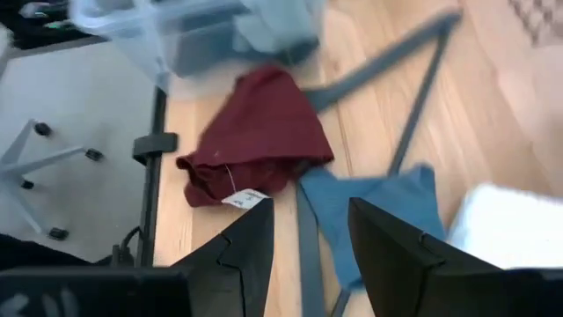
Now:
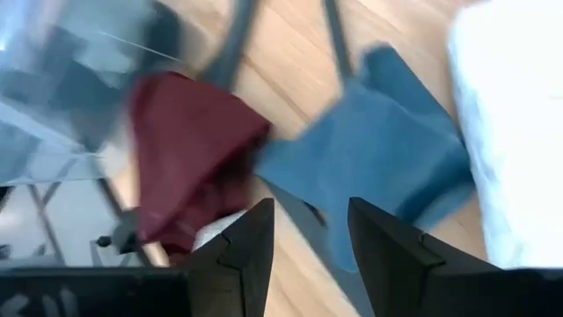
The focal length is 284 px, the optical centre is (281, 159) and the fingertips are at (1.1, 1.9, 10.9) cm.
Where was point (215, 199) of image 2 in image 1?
[267, 177]
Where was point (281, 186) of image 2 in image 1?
[312, 202]
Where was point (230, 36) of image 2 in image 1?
[336, 86]
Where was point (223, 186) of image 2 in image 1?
[276, 172]
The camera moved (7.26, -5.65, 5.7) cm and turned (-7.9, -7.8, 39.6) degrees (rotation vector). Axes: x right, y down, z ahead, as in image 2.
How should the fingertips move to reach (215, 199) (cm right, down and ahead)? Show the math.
Match in image 1: (267, 177)
Lens distortion: small
With the camera's turn undone = (267, 177) rotated by (7.9, 7.8, -39.6) degrees = (304, 133)
Disparity in x = 304 - 215 = 89 px
Pixels from centre = 304 - 281 = 23 px
Depth = (focal length · move right - pixels from centre · move ahead) / disparity = (284 · 7.26 - 23 · 5.7) / 89 = (2061.84 - 131.1) / 89 = 1930.74 / 89 = 21.7 cm
Right of the camera = (x - centre x) · depth / focal length = (215 - 281) · 21.7 / 284 = -5.0 cm
Down from the camera = (y - centre y) · depth / focal length = (199 - 159) · 21.7 / 284 = 3.1 cm
From the fingertips = (right, down, depth) - fingertips = (-5.0, 3.1, 21.7) - (1.1, 1.9, 10.9) = (-6.1, 1.2, 10.8) cm
Between the fingers? no
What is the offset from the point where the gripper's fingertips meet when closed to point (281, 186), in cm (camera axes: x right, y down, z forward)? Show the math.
Match in image 1: (312, 202)
Lens distortion: small
With the camera's turn undone = (312, 202) rotated by (7.9, 7.8, -39.6) degrees = (357, 123)
Disparity in x = 357 - 281 = 76 px
Pixels from centre = 357 - 281 = 76 px
Depth = (focal length · move right - pixels from centre · move ahead) / disparity = (284 · 7.26 - 76 · 5.7) / 76 = (2061.84 - 433.2) / 76 = 1628.64 / 76 = 21.4 cm
Right of the camera = (x - centre x) · depth / focal length = (281 - 281) · 21.4 / 284 = 0.0 cm
Down from the camera = (y - centre y) · depth / focal length = (186 - 159) · 21.4 / 284 = 2.0 cm
From the fingertips = (right, down, depth) - fingertips = (0.0, 2.0, 21.4) - (1.1, 1.9, 10.9) = (-1.1, 0.1, 10.5) cm
Between the fingers? no
